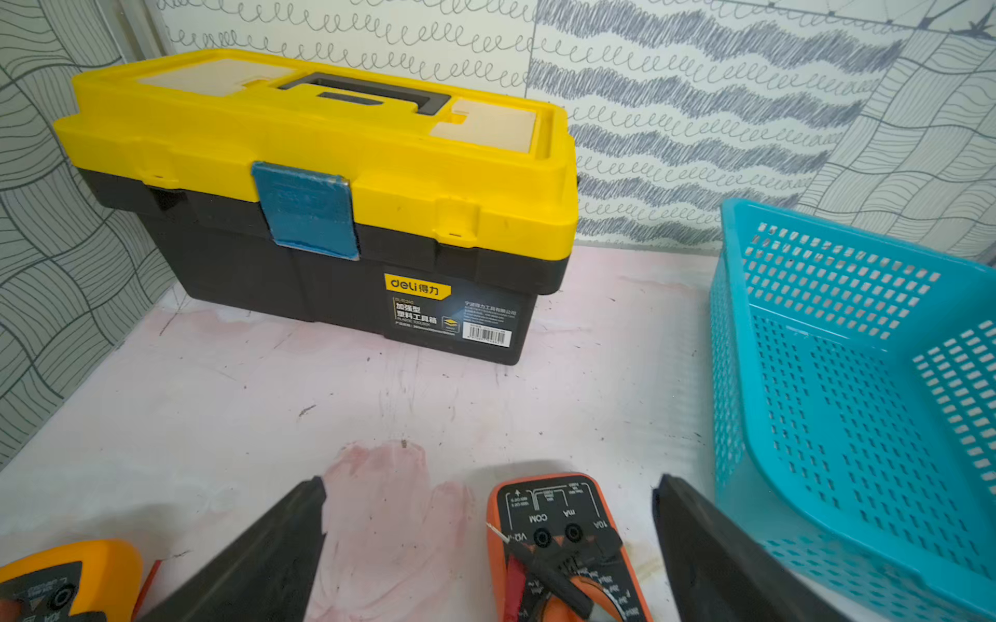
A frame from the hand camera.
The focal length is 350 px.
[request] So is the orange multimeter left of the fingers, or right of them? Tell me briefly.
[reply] Right, I think.
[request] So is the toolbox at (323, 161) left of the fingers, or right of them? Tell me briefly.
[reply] Left, I think.
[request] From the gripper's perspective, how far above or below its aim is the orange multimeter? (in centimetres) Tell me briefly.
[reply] Move 11.6 cm down.
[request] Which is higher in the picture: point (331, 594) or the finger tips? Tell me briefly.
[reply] In the picture, the finger tips appear higher than point (331, 594).
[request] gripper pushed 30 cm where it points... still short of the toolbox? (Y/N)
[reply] N
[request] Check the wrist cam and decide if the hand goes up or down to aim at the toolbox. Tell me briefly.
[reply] Up, as the camera sees it.
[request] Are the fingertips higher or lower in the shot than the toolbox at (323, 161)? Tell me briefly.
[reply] In the shot, the fingertips appear lower than the toolbox at (323, 161).
